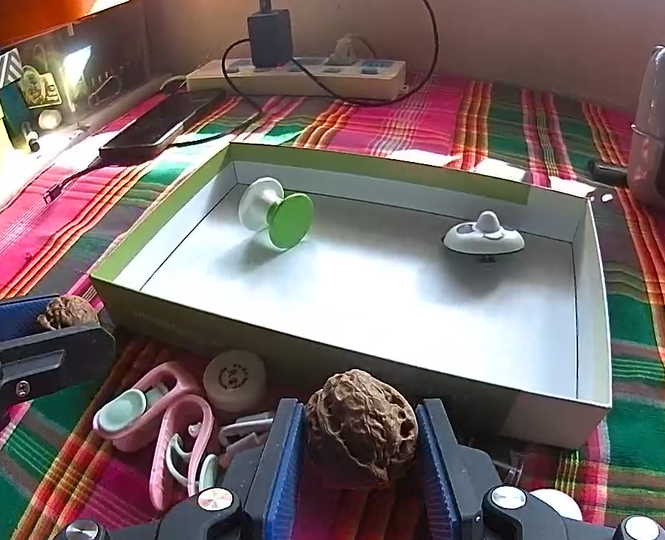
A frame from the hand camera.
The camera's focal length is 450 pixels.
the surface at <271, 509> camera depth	3.0 inches.
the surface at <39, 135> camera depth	19.1 inches.
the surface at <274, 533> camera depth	2.8 inches.
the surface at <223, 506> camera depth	2.9 inches.
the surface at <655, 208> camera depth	11.2 inches.
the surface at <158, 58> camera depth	24.1 inches.
